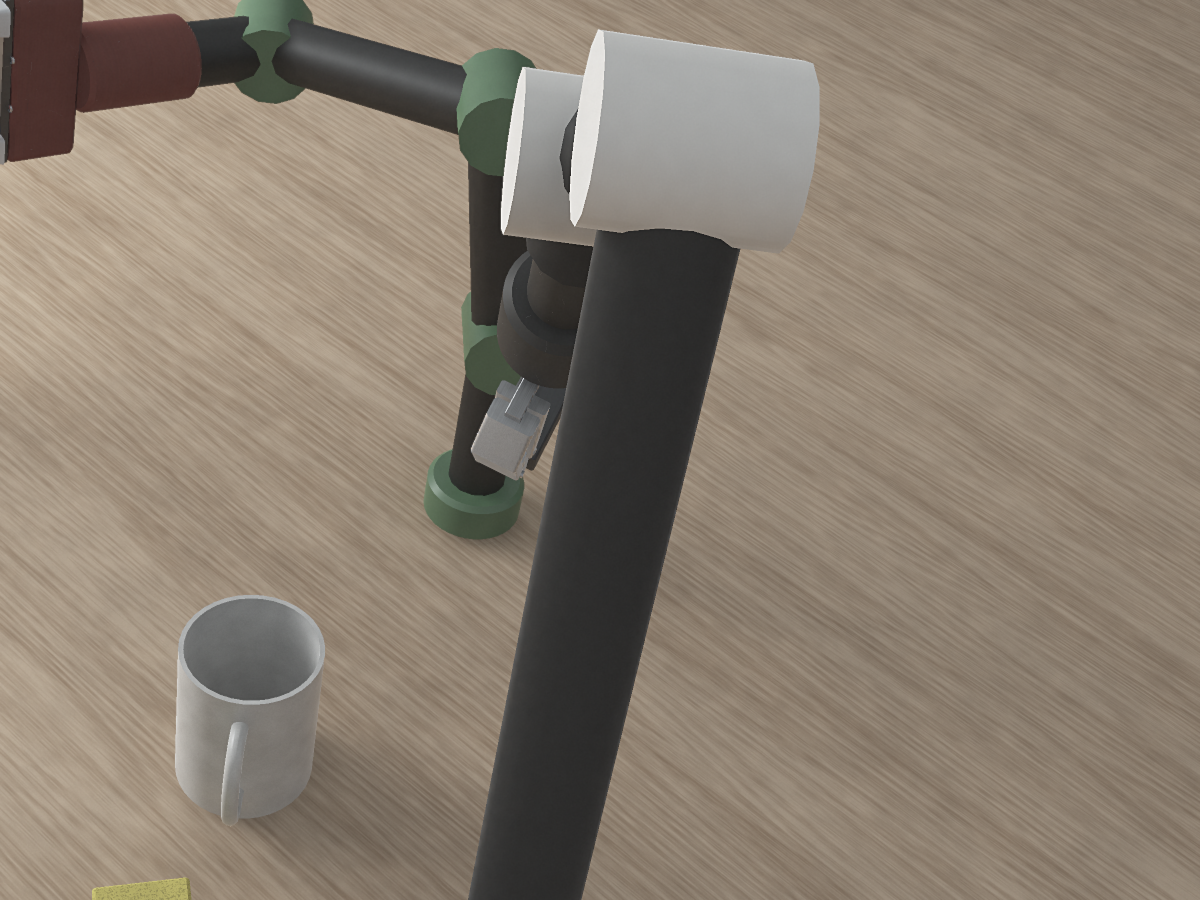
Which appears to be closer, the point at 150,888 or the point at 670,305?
the point at 670,305

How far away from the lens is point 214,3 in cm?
180.1

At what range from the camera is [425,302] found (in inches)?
58.17

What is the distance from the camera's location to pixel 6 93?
40.92 inches

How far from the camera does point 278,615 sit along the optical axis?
1044 mm

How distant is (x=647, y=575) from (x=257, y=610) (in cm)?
44.1

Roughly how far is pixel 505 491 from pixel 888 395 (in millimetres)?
416

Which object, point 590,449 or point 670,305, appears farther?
point 590,449

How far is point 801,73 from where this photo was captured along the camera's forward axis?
57.5 cm

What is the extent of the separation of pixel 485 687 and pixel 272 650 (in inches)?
6.55

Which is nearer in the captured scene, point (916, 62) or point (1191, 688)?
point (1191, 688)

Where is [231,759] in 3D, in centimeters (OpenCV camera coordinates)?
(-21.4, 18.0, 96.8)

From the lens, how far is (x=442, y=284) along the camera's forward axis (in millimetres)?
1502

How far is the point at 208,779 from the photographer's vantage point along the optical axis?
1027 mm

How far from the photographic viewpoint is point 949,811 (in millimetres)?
1158

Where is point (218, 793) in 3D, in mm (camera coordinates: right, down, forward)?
(-237, 213, 1033)

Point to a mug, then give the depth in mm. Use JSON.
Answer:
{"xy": [247, 732], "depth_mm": 985}

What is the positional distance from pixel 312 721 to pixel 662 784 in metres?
0.25
